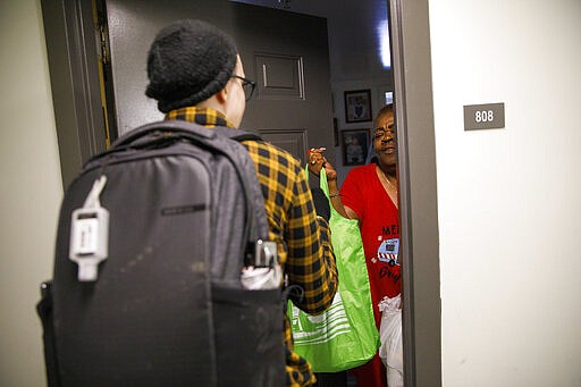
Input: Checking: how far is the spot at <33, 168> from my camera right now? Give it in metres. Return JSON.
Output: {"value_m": 1.314}
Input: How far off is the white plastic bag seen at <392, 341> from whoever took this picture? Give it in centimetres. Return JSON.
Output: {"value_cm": 149.9}
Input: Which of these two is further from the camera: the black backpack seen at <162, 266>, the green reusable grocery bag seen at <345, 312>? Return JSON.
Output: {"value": "green reusable grocery bag"}
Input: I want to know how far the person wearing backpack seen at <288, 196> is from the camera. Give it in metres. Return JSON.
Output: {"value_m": 0.837}
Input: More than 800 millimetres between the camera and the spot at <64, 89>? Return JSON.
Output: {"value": true}
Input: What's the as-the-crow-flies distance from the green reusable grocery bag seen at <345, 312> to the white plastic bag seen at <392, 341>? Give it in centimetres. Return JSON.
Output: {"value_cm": 21.7}
